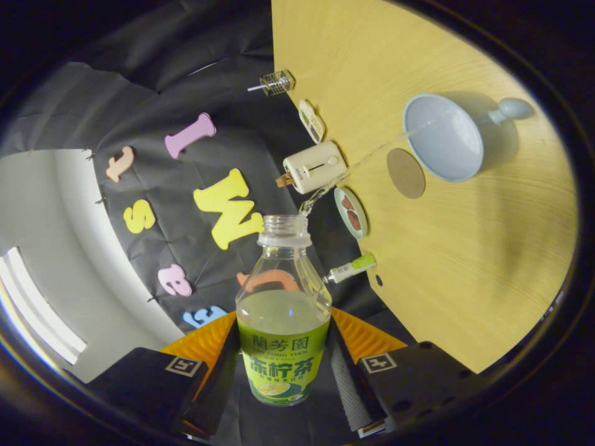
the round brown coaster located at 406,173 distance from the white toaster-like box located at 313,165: 26.8 centimeters.
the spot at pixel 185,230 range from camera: 90.9 centimeters.
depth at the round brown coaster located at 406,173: 33.1 centimeters.
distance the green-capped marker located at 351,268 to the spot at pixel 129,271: 138.7 centimeters.
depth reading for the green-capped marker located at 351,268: 67.9 centimeters.
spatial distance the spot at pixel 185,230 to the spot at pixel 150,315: 95.8 centimeters.
